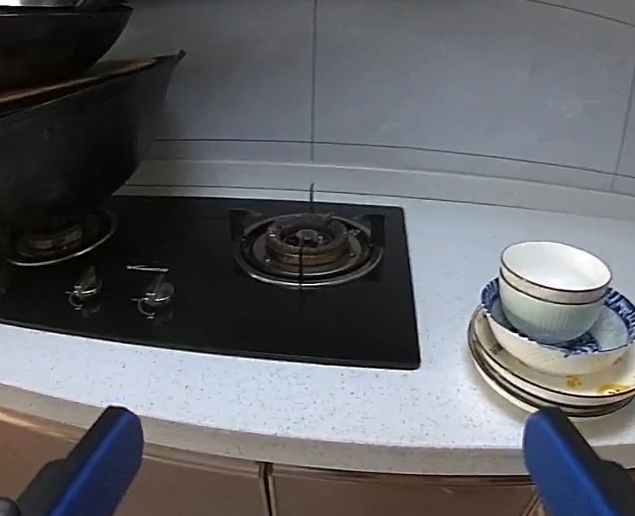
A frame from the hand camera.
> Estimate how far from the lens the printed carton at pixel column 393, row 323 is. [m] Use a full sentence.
I don't see the printed carton anywhere in the frame.
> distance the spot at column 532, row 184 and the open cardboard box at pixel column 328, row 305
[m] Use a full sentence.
I can't answer that: there isn't an open cardboard box in the photo.
> what is distance between the spot at column 326, row 31 and the large dark wok at pixel column 29, row 152
[m] Use a full sentence.
Measured point to point, the spot at column 326, row 31 and the large dark wok at pixel column 29, row 152 are 0.522 meters apart.
> Depth of the spot at column 213, row 70 from the viewer? [m] Use a full sentence.
From the lens, the spot at column 213, row 70 is about 0.815 meters away.
> Point to a black gas hob.
column 185, row 292
> Which is closer to the camera if you compare the spot at column 583, row 397 and the spot at column 354, row 460? Use a full sentence.
The nearer to the camera, of the spot at column 583, row 397 and the spot at column 354, row 460, is the spot at column 583, row 397.
> is there a wide bowl here
True or false?
true
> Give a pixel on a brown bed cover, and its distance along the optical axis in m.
No brown bed cover in view, so I can't say.
